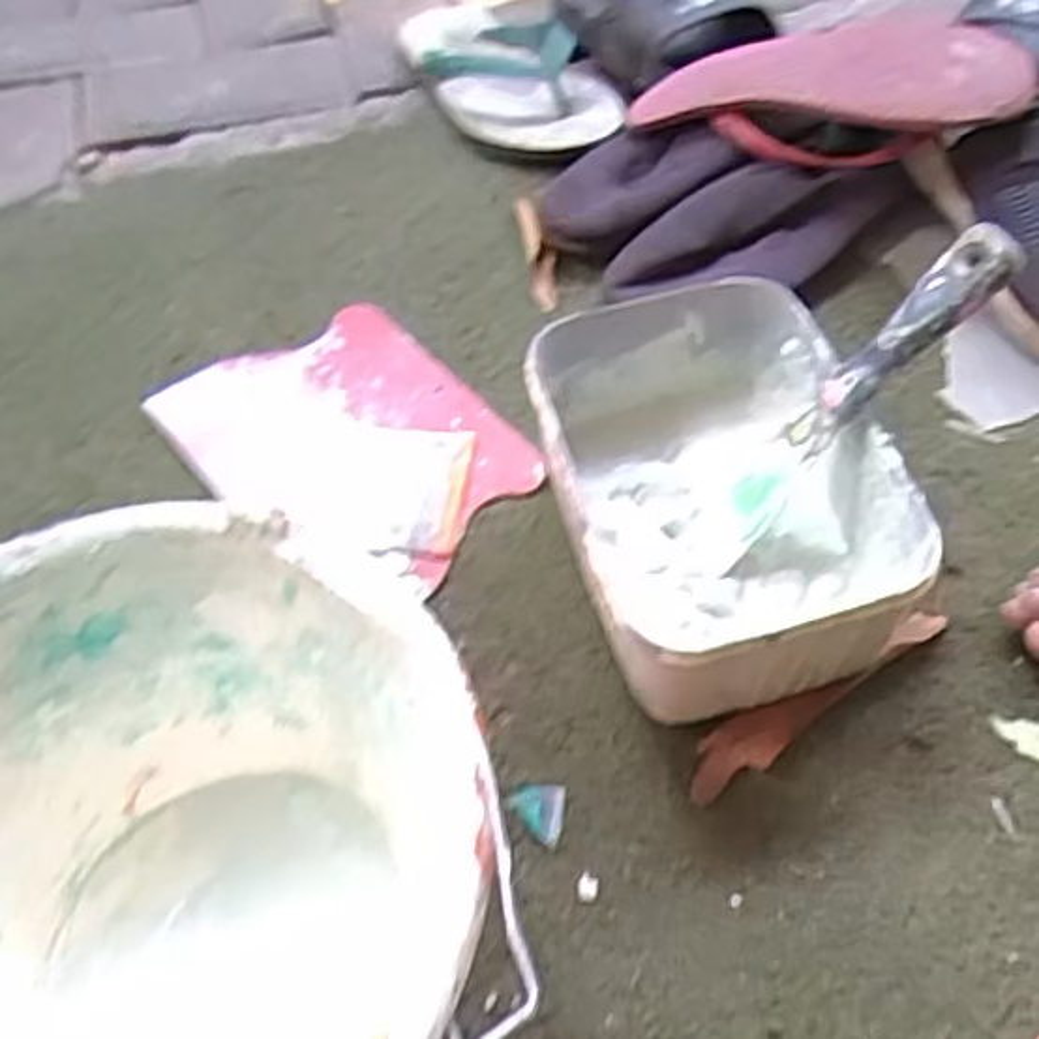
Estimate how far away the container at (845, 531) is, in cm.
51.8
